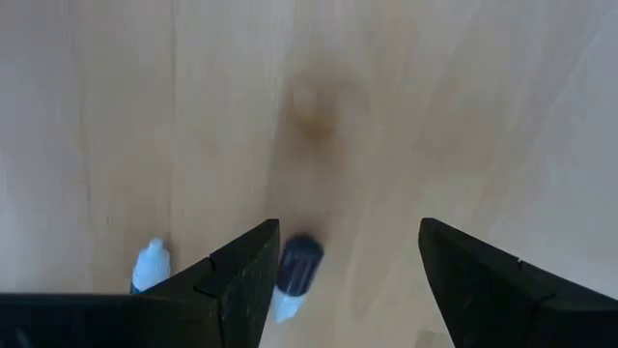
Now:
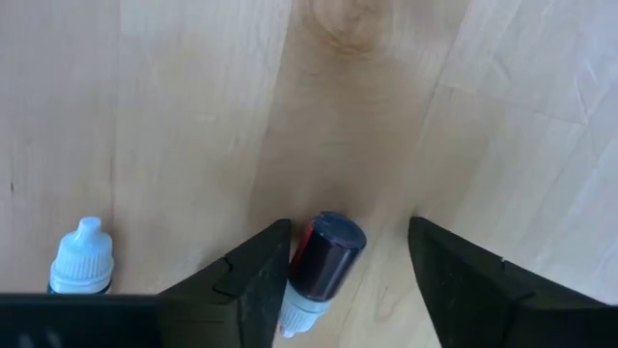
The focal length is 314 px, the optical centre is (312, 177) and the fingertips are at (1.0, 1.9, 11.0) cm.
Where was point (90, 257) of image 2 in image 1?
[156, 265]
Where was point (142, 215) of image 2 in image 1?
[188, 235]
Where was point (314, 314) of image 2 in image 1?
[294, 305]
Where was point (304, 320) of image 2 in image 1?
[288, 309]
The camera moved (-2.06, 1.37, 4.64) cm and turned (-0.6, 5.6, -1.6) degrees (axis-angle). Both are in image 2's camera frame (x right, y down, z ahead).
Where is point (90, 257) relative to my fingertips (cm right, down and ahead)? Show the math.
Match in image 1: (156, 265)
Lens distortion: small
Corrected for the turn = (156, 265) rotated by (0.6, -5.6, 1.6) degrees = (114, 261)
Parallax in x = 114 − 90 = 24 px
Pixels from centre = 114 − 312 = -198 px
Depth = (focal length × move right − pixels from centre × move ahead) ÷ parallax = (314 × (-2.06) − (-198) × 4.64) ÷ 24 = (-646.84 − (-918.72)) ÷ 24 = 271.88 ÷ 24 = 11.3 cm
Right of the camera = (x − centre x) × depth ÷ focal length = (90 − 312) × 11.3 ÷ 314 = -8.0 cm
Down from the camera = (y − centre y) × depth ÷ focal length = (257 − 177) × 11.3 ÷ 314 = 2.9 cm
From the fingertips = (right, down, depth) − fingertips = (-8.0, 2.9, 11.3) − (1.0, 1.9, 11.0) = (-9.0, 1.0, 0.3) cm
Between the fingers? no
